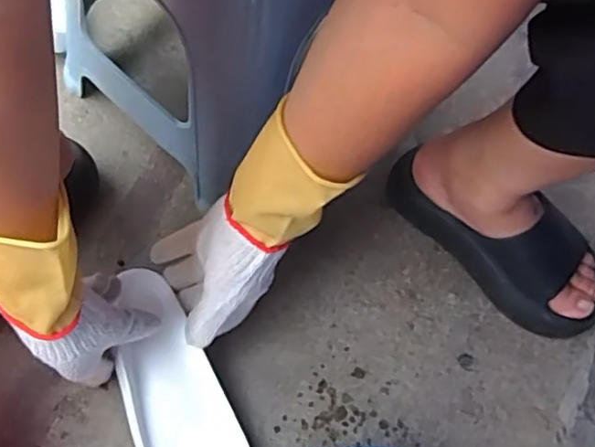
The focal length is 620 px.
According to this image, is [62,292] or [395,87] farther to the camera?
[62,292]

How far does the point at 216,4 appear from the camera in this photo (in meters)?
0.49

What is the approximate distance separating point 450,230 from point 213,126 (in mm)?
289

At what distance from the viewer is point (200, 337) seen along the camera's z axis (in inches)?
21.60

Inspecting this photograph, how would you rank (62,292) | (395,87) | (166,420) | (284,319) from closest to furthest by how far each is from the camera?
1. (395,87)
2. (62,292)
3. (166,420)
4. (284,319)

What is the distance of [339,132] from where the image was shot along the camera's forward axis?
38.3cm

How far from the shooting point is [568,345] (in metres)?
0.70

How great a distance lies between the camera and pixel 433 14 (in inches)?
12.67

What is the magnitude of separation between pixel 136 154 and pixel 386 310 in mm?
335

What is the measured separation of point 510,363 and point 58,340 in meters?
0.47

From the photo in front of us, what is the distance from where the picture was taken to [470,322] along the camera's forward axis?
2.267ft

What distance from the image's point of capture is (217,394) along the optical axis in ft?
1.92

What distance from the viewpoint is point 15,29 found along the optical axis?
0.28m

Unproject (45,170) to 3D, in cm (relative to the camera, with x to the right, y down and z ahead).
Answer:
(-14.8, -3.0, 34.8)

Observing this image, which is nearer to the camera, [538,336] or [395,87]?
[395,87]

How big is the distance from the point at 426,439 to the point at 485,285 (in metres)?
0.18

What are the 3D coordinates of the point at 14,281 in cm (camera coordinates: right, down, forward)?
(-18.9, 3.9, 38.7)

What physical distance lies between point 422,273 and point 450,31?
1.375ft

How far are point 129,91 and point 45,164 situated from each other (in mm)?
286

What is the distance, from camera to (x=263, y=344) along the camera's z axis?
2.092 feet

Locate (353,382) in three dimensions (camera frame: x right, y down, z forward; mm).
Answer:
(55, 167, 638)

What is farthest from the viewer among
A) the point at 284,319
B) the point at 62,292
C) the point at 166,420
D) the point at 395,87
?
the point at 284,319

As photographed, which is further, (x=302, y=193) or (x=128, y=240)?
(x=128, y=240)
